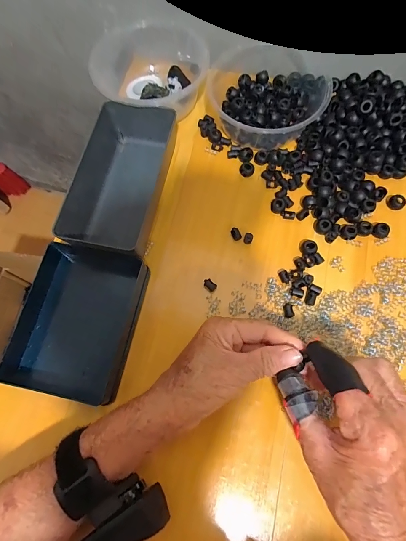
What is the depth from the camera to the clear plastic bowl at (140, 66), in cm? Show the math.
Opposite edges: (93, 46), (204, 81)
Physical size parallel to the image plane ≈ 15.5 cm
Size in the image = √((204 − 93)² + (81 − 46)²) = 116 px
Focal length ≈ 300 px
Distance = focal length × physical size / size in the image = 300 × 15.5 / 116 = 40.1 cm
